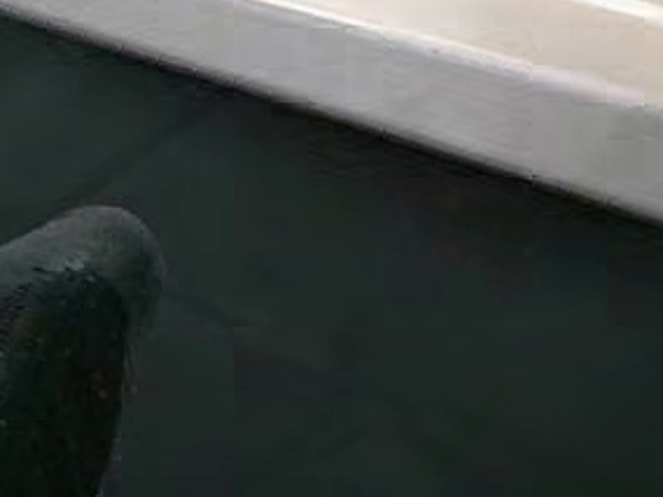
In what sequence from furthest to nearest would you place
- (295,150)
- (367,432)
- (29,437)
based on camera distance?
(295,150) → (367,432) → (29,437)

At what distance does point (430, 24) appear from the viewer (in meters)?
0.288

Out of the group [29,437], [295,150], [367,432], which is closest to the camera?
[29,437]

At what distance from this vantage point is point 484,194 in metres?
0.284

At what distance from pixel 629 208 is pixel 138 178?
0.146m

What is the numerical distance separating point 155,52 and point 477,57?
0.421 ft

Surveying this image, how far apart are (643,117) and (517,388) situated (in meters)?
0.084

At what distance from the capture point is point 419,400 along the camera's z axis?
22.4 centimetres

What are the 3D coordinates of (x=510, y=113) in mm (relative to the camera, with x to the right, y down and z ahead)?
(52, -39, 272)

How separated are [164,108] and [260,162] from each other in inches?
1.93

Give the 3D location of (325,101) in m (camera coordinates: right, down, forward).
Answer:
(-0.002, -0.048, 0.307)

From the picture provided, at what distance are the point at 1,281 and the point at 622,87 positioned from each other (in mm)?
211

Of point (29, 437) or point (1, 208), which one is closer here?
point (29, 437)

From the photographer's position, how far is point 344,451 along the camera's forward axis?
21.4 centimetres

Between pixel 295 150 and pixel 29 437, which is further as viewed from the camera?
pixel 295 150

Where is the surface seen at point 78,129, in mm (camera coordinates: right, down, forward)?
(-83, -40, 318)

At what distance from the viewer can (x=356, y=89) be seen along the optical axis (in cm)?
29.6

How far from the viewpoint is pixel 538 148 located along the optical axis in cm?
27.6

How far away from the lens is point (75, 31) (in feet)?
1.182

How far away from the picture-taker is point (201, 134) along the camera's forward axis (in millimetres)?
314

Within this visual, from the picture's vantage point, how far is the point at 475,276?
0.838ft

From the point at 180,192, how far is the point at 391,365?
0.092 m
